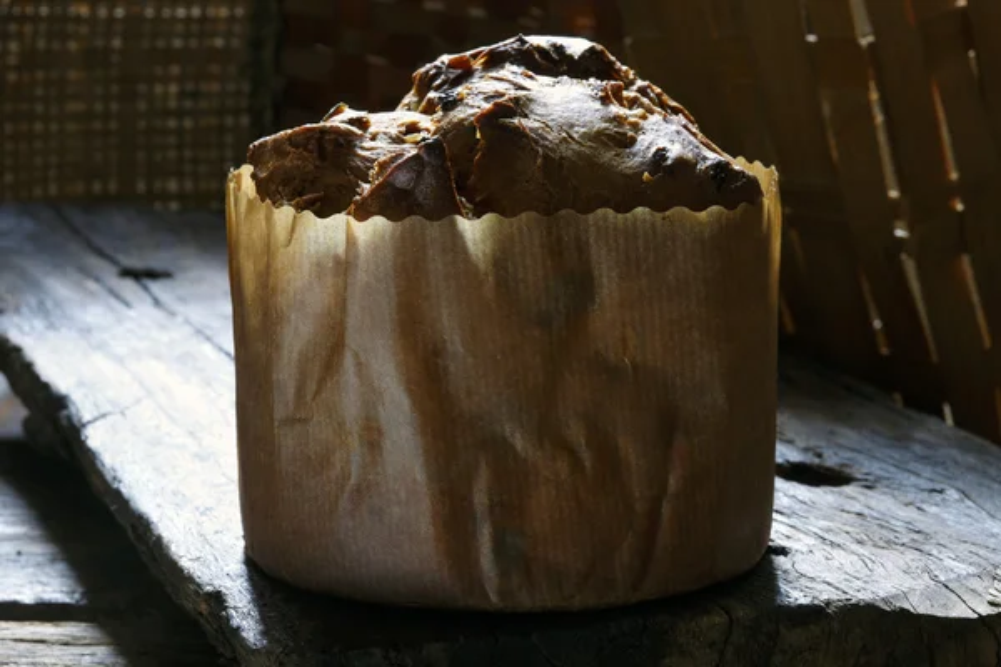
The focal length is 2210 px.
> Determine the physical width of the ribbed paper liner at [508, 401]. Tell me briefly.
Around 13 cm across.
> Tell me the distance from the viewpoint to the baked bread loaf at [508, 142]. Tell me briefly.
Around 55 cm.
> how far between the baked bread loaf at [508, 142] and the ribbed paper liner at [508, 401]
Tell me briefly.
Just about 6 cm.
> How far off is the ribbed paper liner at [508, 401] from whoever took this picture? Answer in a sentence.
I'd say 54 cm.
